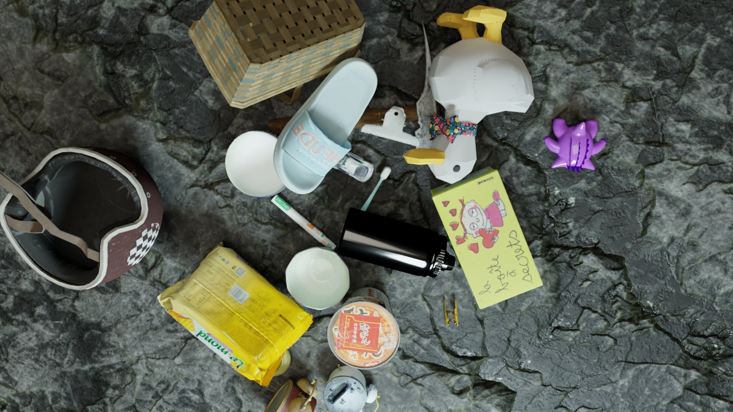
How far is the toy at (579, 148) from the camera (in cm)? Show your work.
Opposite edges: (544, 142), (606, 142)
Physical span across the line of sight: about 10.6 cm
Apparent span = 606 - 544 = 62 px
Focal length: about 530 px
Distance from the camera = focal length * physical span / apparent span = 530 * 10.6 / 62 = 90.6 cm
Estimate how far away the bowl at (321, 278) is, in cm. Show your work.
Opposite edges: (285, 278), (349, 278)
Physical span across the line of sight: about 11.8 cm
Apparent span = 349 - 285 = 64 px
Distance from the camera = focal length * physical span / apparent span = 530 * 11.8 / 64 = 97.7 cm
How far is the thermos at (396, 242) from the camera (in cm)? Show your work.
Opposite edges: (342, 230), (455, 261)
Physical span across the line of sight: about 20.6 cm
Apparent span = sqrt((455 - 342)^2 + (261 - 230)^2) = 117 px
Distance from the camera = focal length * physical span / apparent span = 530 * 20.6 / 117 = 93.3 cm
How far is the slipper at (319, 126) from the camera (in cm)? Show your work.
Opposite edges: (374, 71), (281, 182)
Physical span across the line of sight: about 23.5 cm
Apparent span = sqrt((374 - 281)^2 + (182 - 71)^2) = 145 px
Distance from the camera = focal length * physical span / apparent span = 530 * 23.5 / 145 = 85.9 cm
